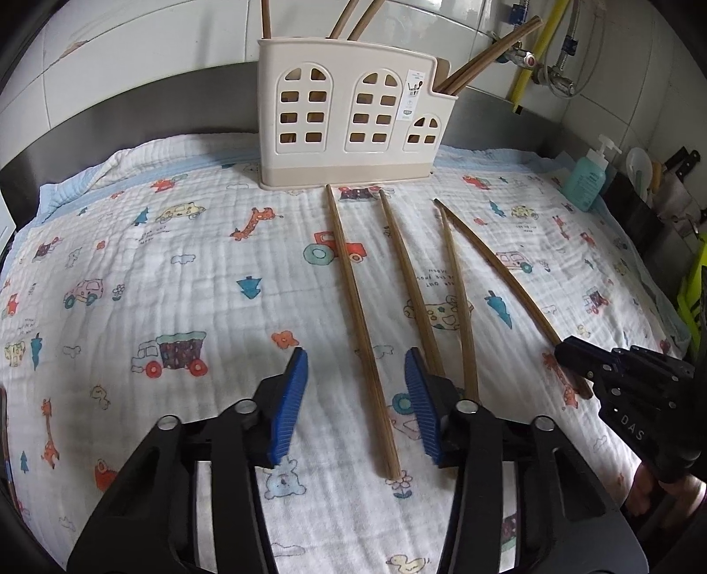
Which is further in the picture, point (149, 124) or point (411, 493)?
point (149, 124)

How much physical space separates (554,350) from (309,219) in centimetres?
22.3

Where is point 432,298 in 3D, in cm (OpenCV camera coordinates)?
(5.2, 0.9, 18.1)

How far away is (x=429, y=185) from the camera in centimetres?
28.3

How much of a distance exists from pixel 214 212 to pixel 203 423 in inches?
7.41

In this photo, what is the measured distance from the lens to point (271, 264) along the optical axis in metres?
0.179

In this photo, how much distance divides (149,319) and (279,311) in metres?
0.090

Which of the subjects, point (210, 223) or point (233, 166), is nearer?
point (210, 223)

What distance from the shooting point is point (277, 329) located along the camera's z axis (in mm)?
151

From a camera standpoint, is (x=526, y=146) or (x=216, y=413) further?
(x=526, y=146)

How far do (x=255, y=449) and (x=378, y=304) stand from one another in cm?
12.3

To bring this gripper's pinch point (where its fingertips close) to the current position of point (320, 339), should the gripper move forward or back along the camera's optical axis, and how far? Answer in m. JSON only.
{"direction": "forward", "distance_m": 0.021}

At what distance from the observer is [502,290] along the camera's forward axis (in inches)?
7.77

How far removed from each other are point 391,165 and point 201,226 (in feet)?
0.618

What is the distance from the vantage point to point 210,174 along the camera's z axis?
24.4 cm

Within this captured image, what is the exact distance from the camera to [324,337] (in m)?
0.152

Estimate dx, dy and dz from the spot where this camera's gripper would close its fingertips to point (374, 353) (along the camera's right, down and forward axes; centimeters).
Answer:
(1.1, 0.4, 2.0)

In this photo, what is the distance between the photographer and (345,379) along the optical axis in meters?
0.138

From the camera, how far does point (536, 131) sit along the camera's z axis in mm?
406

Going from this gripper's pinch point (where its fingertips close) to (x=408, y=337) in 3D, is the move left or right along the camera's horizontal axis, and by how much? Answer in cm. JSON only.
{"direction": "right", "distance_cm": 3.1}

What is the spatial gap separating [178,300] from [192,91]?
10.42 inches

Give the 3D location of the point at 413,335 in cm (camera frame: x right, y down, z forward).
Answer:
(3.5, 3.1, 16.1)

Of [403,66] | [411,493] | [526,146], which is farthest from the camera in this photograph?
[526,146]

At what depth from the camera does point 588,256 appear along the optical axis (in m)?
0.265

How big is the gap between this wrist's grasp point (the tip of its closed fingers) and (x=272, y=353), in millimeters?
47

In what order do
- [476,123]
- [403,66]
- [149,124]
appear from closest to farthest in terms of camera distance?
[403,66]
[149,124]
[476,123]

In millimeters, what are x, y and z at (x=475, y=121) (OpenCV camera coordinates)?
(201, -276, 367)
